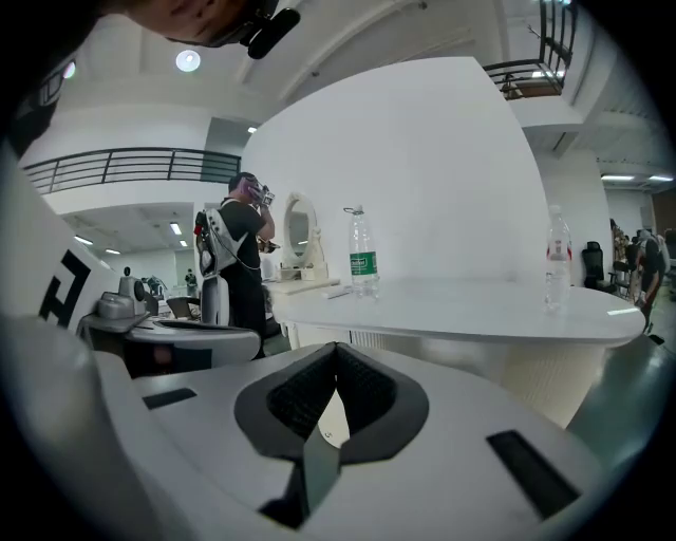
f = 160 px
Measured in 3D, the distance from the spot at pixel (313, 338) to the spot at pixel (329, 253) is 775 mm.
The 3D distance between the spot at pixel (334, 257) and the spot at pixel (331, 310) comes to 719 mm.
In camera coordinates, the spot at pixel (331, 310) has a depth of 465 mm.
Depth comparison of the spot at pixel (399, 331) and the spot at pixel (358, 282): the farther is the spot at pixel (358, 282).
Between the spot at pixel (329, 253) and the spot at pixel (313, 338), the object deeper in the scene is the spot at pixel (329, 253).
The segment joining the spot at pixel (358, 282) and the spot at pixel (269, 302) has a length of 845 mm.
